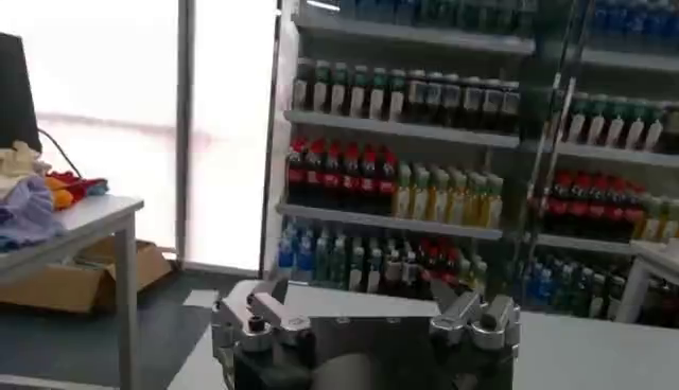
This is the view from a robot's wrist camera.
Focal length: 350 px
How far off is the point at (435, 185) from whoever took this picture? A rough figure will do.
54 inches
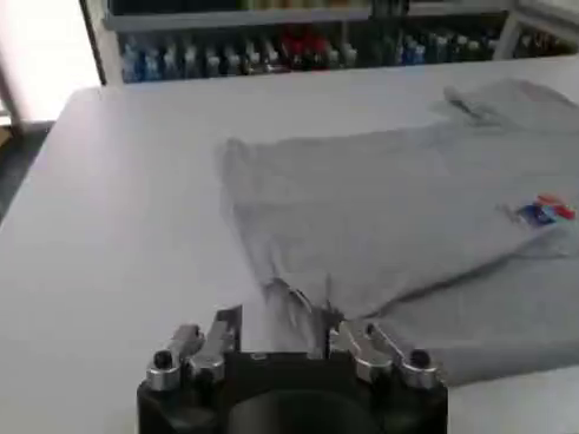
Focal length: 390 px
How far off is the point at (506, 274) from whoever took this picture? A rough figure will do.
13 inches
